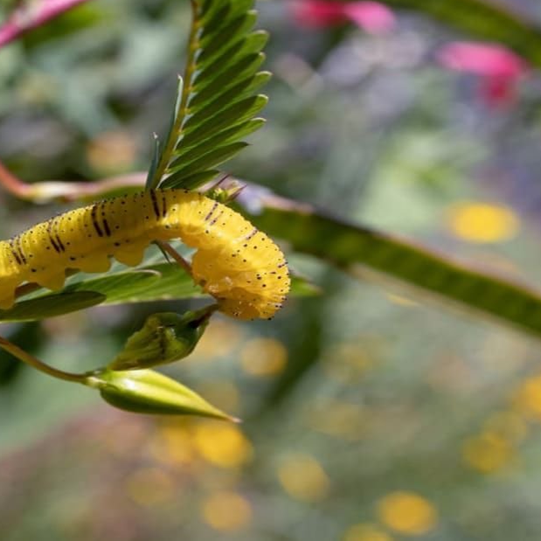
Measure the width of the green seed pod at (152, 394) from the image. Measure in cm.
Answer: I'd estimate 0.3 centimetres.
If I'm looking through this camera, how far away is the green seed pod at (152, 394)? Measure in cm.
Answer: 10.1 centimetres from the camera.
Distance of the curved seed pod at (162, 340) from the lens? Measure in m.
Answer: Roughly 0.096 metres from the viewpoint.
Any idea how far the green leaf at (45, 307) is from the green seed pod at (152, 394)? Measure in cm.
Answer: Around 1.0 centimetres.
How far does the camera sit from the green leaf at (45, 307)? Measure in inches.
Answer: Somewhere near 3.9 inches.
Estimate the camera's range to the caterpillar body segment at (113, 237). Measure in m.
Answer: Somewhere near 0.099 metres.
